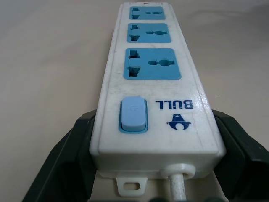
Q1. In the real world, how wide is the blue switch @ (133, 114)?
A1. 0.4 in

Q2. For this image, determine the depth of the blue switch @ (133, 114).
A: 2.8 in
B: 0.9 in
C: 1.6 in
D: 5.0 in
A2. A

